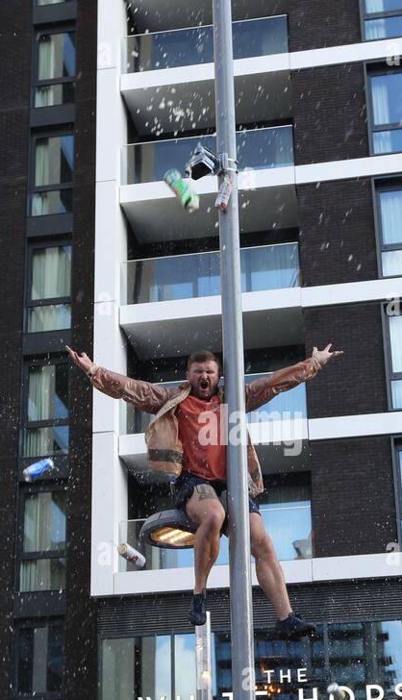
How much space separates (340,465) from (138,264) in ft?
22.6

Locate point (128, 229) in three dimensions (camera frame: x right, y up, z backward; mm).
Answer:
(-1685, 2790, -30008)

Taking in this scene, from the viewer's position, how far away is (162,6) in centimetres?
3183

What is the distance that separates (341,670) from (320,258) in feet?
29.0

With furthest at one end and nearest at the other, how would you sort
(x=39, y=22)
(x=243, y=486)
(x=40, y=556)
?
(x=39, y=22), (x=40, y=556), (x=243, y=486)

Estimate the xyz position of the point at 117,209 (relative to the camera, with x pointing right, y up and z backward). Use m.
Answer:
(-1.87, 3.15, -29.06)

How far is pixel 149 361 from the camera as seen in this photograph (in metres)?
29.1

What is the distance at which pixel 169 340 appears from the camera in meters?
28.4

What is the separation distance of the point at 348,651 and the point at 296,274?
8.20m

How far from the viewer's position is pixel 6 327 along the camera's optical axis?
102 ft

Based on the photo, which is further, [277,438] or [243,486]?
[277,438]

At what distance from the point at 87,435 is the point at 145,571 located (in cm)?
547

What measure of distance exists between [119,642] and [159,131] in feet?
41.9

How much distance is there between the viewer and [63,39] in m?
34.0

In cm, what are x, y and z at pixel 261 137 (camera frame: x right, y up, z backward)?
(136, 477, -2906)

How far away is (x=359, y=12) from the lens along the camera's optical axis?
1150 inches

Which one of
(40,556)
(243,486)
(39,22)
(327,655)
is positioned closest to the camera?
(243,486)

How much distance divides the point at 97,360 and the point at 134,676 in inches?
266

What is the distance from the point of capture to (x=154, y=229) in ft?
99.4

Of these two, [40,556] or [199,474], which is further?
[40,556]

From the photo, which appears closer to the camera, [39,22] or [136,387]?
[136,387]

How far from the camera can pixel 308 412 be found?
25935 millimetres

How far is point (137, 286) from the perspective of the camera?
28336mm
